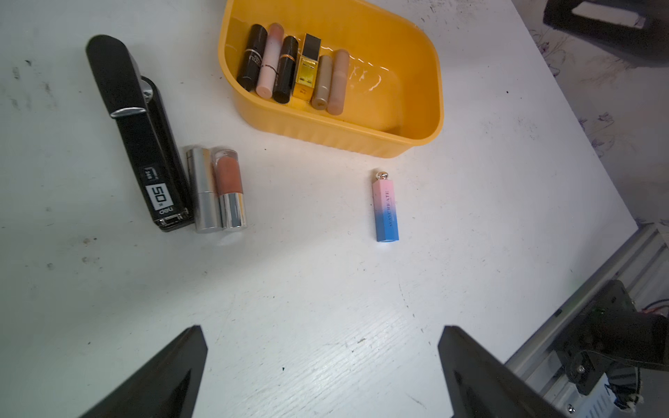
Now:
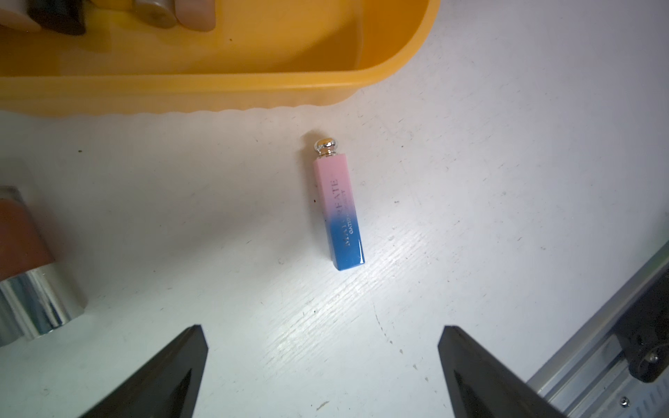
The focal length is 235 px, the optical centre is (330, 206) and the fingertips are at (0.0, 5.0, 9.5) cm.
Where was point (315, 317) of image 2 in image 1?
[363, 273]
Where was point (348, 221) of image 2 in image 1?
[392, 213]
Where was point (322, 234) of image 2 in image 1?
[372, 224]
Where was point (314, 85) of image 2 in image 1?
[386, 137]
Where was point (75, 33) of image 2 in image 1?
[283, 103]
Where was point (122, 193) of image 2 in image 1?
[278, 174]
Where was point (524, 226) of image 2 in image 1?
[486, 253]
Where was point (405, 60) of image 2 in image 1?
[429, 141]
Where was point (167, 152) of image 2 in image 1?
[303, 160]
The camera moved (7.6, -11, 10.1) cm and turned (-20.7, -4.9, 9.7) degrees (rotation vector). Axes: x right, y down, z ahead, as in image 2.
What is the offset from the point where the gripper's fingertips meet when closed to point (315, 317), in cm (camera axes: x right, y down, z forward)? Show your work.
Match in image 1: (363, 273)
Lens distortion: small
Without the rotation = (363, 273) rotated by (20.7, 4.9, -9.7) degrees = (386, 179)
Parallax in y = 179 - 317 = -138 px
Pixels from centre = 179 - 206 = -27 px
Depth = (focal length * move down - pixels from centre * move ahead) / parallax = (235 * (-11) - (-27) * 10.1) / (-138) = (-2585 - (-272.7)) / (-138) = -2312.3 / (-138) = 16.8 cm
Right of the camera ~ -1.1 cm
Down from the camera ~ 7.4 cm
From the fingertips = (right, down, depth) - fingertips = (-1.1, 7.4, 16.8) - (0.0, 5.0, 9.5) = (-1.1, 2.4, 7.3) cm
Between the fingers? no
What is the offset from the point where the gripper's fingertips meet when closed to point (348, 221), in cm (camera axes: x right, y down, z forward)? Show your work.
Match in image 1: (392, 213)
Lens distortion: small
Without the rotation = (392, 213) rotated by (20.7, 4.9, -9.7) degrees = (412, 111)
Parallax in y = 111 - 221 = -110 px
Pixels from centre = 111 - 206 = -95 px
Depth = (focal length * move down - pixels from centre * move ahead) / parallax = (235 * (-11) - (-95) * 10.1) / (-110) = (-2585 - (-959.5)) / (-110) = -1625.5 / (-110) = 14.8 cm
Right of the camera = (x - centre x) * depth / focal length = (348 - 330) * 14.8 / 235 = 1.1 cm
Down from the camera = (y - centre y) * depth / focal length = (221 - 206) * 14.8 / 235 = 0.9 cm
From the fingertips = (right, down, depth) - fingertips = (1.1, 0.9, 14.8) - (0.0, 5.0, 9.5) = (1.1, -4.1, 5.3) cm
Between the fingers? no
